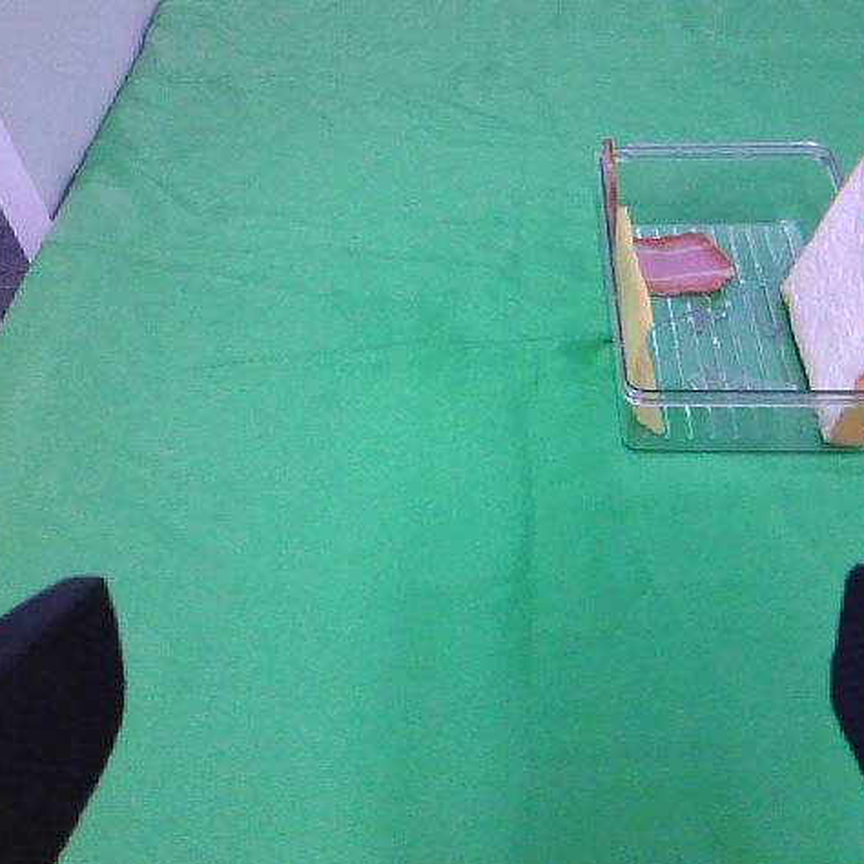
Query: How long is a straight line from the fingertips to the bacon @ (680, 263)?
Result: 42.8 cm
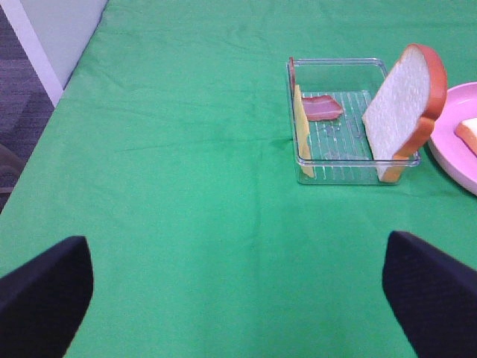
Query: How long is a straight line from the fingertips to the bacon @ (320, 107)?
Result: 42.8 cm
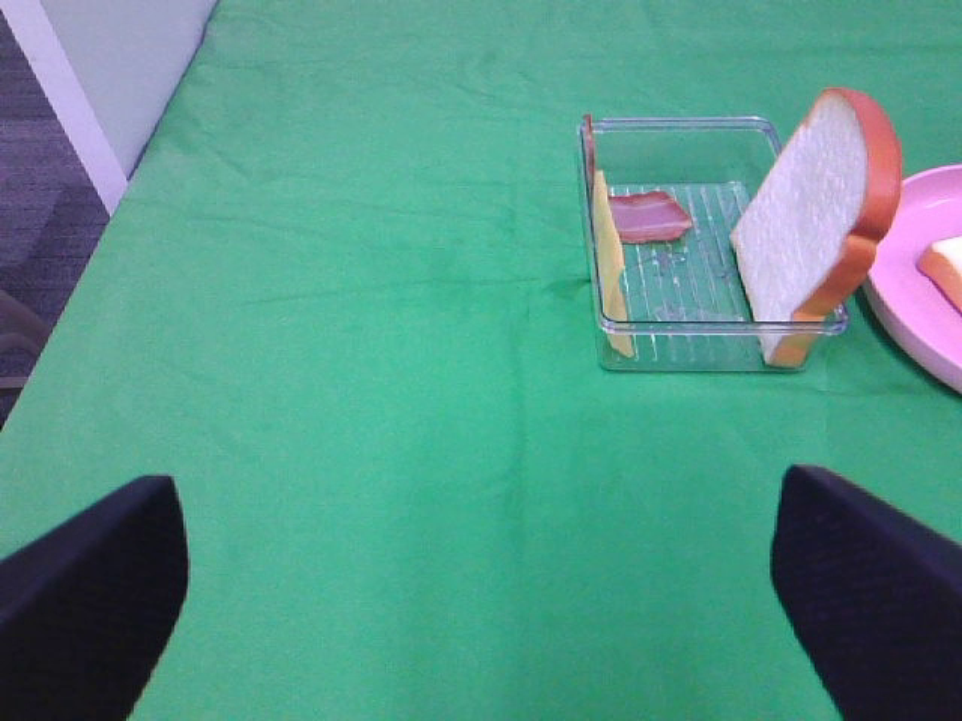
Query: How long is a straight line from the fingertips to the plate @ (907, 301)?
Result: 43.2 cm
